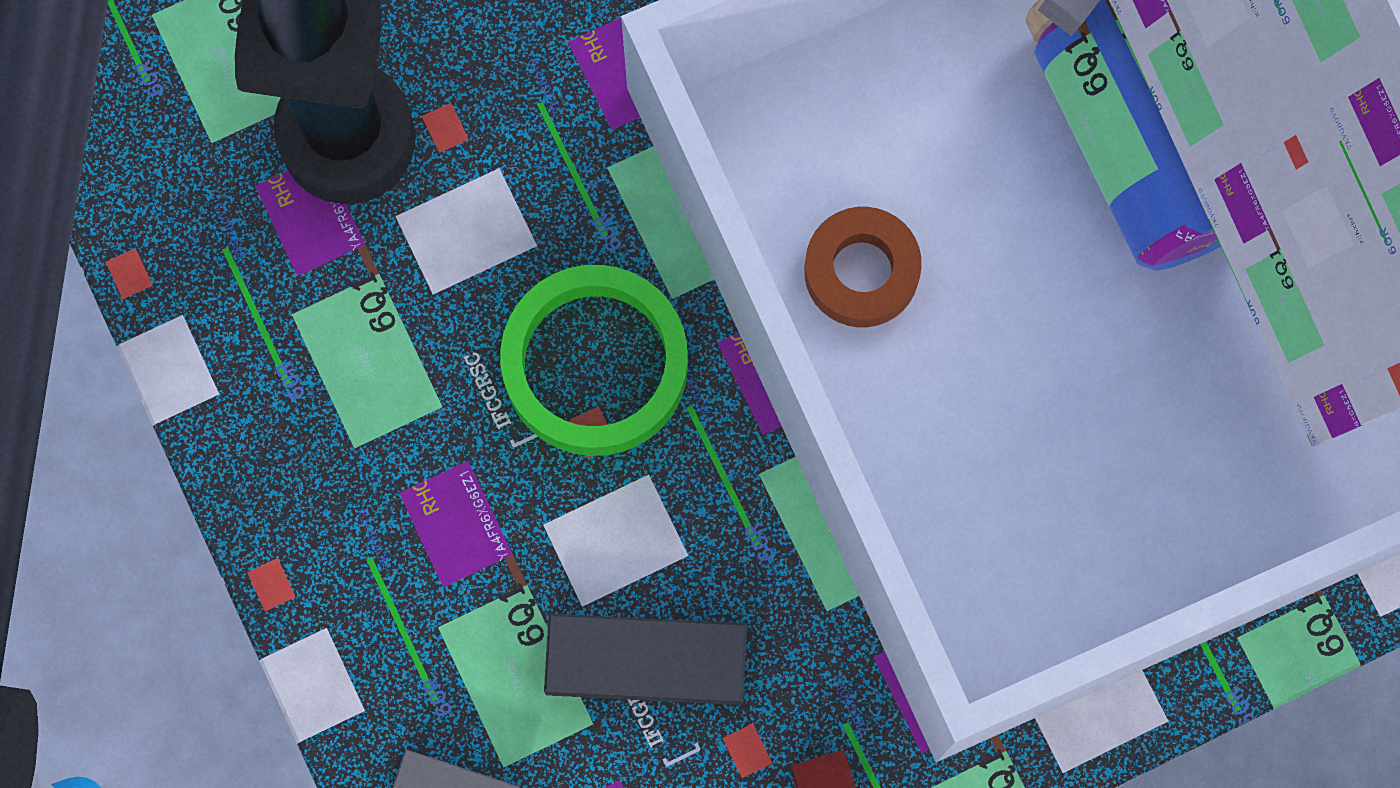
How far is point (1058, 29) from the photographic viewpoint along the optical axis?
1.532 metres

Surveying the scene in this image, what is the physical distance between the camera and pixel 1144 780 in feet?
7.146

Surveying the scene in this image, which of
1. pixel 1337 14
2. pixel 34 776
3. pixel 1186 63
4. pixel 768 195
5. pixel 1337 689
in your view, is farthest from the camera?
pixel 1337 689

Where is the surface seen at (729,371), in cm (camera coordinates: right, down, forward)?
(1.6, -1.2, 156.5)

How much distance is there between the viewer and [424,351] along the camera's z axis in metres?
1.567

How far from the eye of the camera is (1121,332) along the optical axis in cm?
156.6

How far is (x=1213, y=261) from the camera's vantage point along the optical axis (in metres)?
1.574

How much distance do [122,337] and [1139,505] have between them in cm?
54.9

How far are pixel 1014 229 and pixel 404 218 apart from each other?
329mm

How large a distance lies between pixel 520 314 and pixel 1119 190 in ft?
1.051

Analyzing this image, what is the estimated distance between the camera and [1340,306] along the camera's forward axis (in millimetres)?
1424

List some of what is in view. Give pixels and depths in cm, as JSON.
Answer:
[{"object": "block", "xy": [645, 659], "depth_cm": 151.0}]

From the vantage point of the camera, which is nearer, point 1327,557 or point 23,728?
point 23,728

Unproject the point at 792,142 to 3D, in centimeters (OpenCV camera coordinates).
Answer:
(5.0, -13.6, 158.7)

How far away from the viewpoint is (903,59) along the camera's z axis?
5.239 ft

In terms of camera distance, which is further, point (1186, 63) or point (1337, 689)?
point (1337, 689)

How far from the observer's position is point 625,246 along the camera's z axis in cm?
157.9

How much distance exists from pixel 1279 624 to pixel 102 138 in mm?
682
